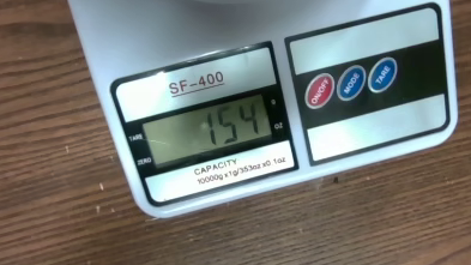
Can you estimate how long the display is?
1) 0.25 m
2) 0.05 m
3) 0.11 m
2
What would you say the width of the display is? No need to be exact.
0.02 m
